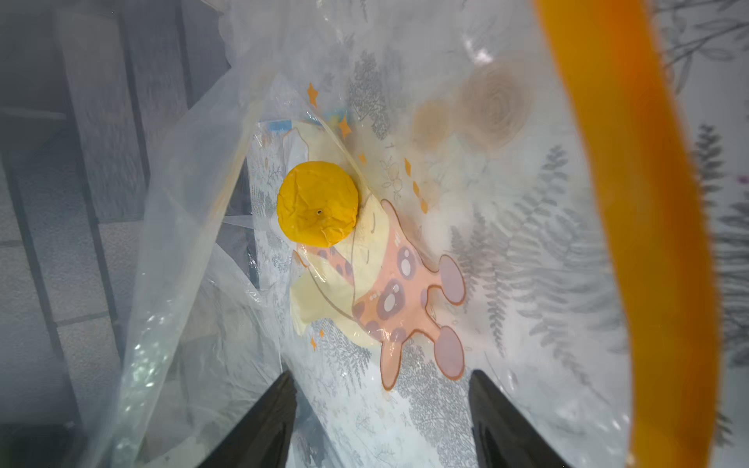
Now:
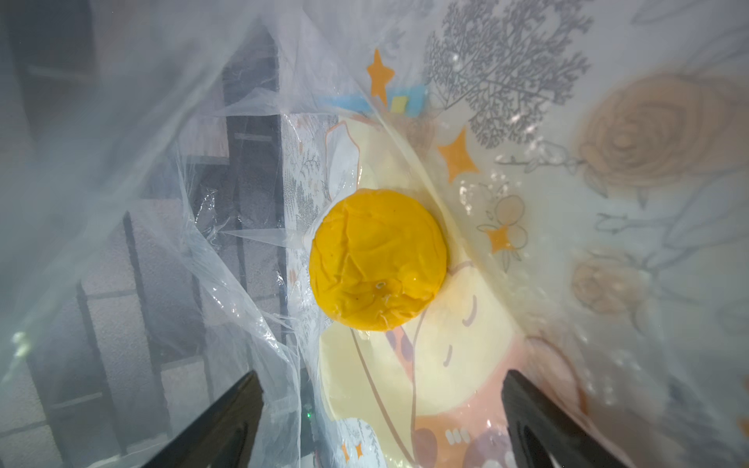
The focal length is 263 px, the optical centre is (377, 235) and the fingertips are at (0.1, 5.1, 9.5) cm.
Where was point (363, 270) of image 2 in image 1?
[307, 202]
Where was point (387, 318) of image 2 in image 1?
[326, 233]
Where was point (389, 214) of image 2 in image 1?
[320, 171]
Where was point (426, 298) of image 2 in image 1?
[347, 221]
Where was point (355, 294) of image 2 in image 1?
[305, 216]
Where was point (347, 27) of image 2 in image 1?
[297, 69]
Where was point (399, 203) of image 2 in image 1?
[327, 166]
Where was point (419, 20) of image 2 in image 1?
[341, 70]
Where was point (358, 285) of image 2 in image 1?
[306, 211]
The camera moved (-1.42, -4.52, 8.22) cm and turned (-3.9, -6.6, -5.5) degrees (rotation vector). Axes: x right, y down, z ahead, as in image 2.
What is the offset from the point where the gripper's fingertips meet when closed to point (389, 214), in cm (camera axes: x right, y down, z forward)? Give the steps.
Same point in image 1: (320, 171)
Lens distortion: small, but non-square pixels can throw off triangulation
Depth ≈ 12.3 cm
Right of the camera = (x - centre x) × depth / focal length = (389 - 377) × 12.3 / 263 = 0.6 cm
Down from the camera = (y - centre y) × depth / focal length = (214 - 235) × 12.3 / 263 = -1.0 cm
From the fingertips = (right, down, depth) - fingertips = (0.6, -1.0, 12.3) - (0.1, 5.1, 9.5) = (0.5, -6.1, 2.8) cm
Between the fingers? no
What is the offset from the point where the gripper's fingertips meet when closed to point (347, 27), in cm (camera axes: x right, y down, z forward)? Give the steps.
Same point in image 1: (297, 69)
Lens distortion: small, but non-square pixels can throw off triangulation
Depth ≈ 22.3 cm
Right of the camera ≈ -2.6 cm
Down from the camera ≈ -16.5 cm
From the fingertips = (right, down, depth) - fingertips = (-2.6, -16.5, 22.3) - (0.1, 5.1, 9.5) = (-2.7, -21.6, 12.8) cm
Between the fingers? no
